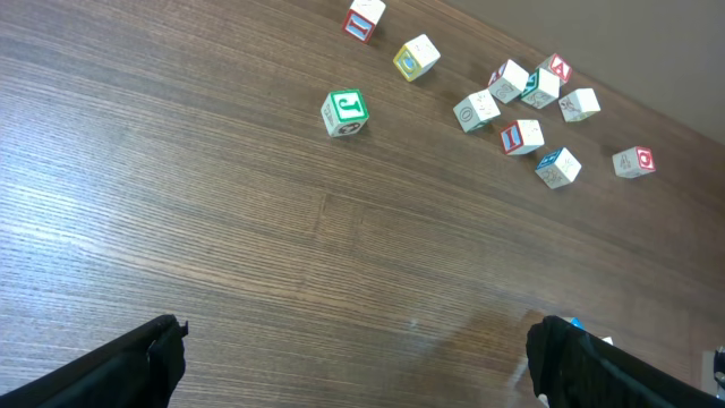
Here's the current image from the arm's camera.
<question>Which way, left or right, should the green-faced cube @ (346, 117) be dragged across the image to reach the red-faced cube @ (632, 160)?</question>
<answer>right</answer>
<question>Is the green-faced cube @ (346, 117) too wide to fit in the gripper, which opens to 20 mm? Reply YES or NO.</question>
<answer>YES</answer>
